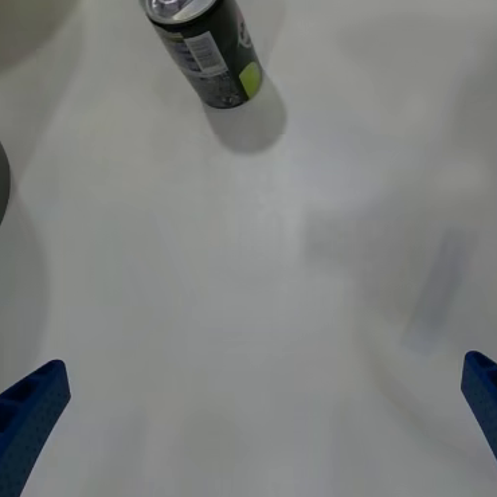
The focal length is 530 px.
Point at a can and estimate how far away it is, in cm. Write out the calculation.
Pixel: (191, 3)
Endpoints: (166, 48), (240, 12)
Apparent size = √((240 - 166)² + (48 - 12)²) = 82 px
Real size ≈ 5.1 cm
Distance from the camera = focal length × real size / apparent size = 530 × 5.1 / 82 = 33.0 cm
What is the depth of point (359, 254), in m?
0.341
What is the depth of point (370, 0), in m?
0.398
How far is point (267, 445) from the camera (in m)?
0.319
